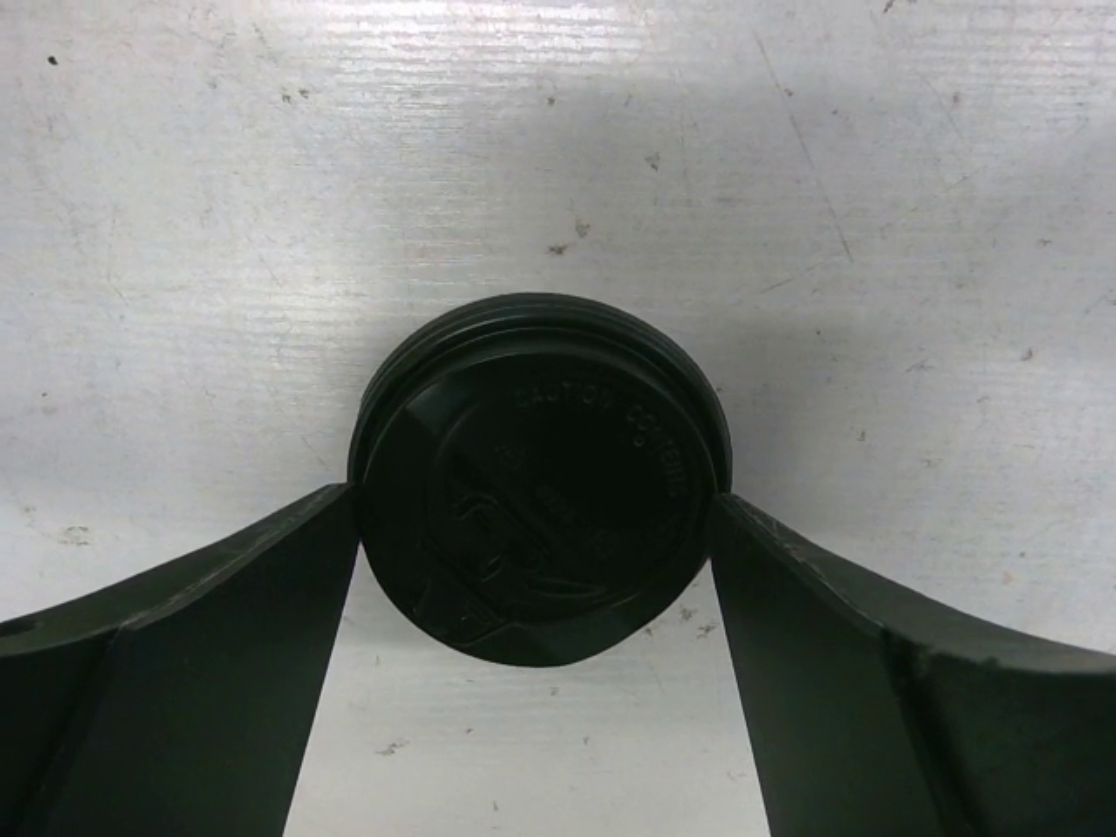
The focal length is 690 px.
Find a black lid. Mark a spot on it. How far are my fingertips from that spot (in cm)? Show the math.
Where the fingertips would meet: at (531, 505), depth ≈ 14.9 cm
Black lid: at (541, 461), depth ≈ 14.5 cm
Ahead = object depth - fingertip depth = 14.5 - 14.9 = -0.4 cm
Right of the fingertips ≈ 0.2 cm
Down from the fingertips ≈ -1.0 cm
Distance = sqrt(ahead^2 + right^2 + down^2) = sqrt((-0.4)^2 + 0.2^2 + (-1.0)^2) = 1.1 cm
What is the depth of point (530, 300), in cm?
14.6
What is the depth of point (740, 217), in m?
0.142
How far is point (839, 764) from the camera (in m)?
0.081
